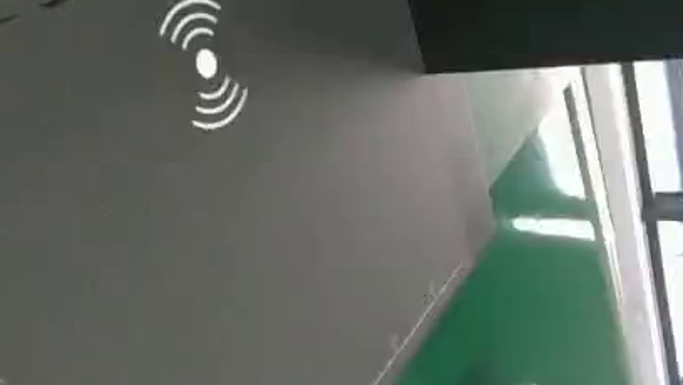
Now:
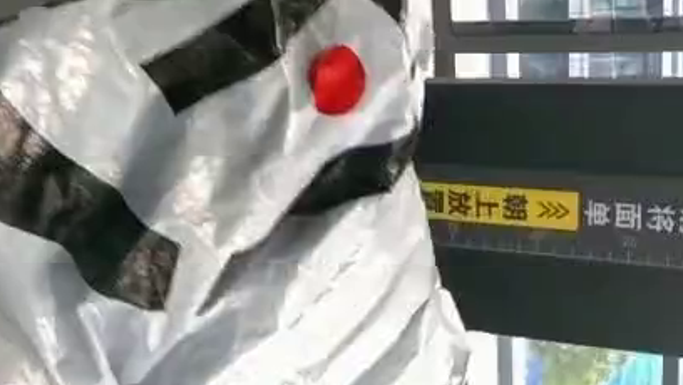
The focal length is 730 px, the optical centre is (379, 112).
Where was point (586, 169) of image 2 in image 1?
out of view
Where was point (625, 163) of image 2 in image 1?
out of view
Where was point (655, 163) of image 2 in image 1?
out of view
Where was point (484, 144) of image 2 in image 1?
out of view
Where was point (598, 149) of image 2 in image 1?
out of view
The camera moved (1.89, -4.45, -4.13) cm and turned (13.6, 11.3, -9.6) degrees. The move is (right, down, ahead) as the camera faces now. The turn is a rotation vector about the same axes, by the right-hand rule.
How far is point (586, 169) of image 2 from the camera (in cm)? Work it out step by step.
Same point in image 1: out of view, so can't triangulate
Depth ≈ 37.2 cm
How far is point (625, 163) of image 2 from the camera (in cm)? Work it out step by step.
Same point in image 1: out of view, so can't triangulate
Depth ≈ 36.3 cm
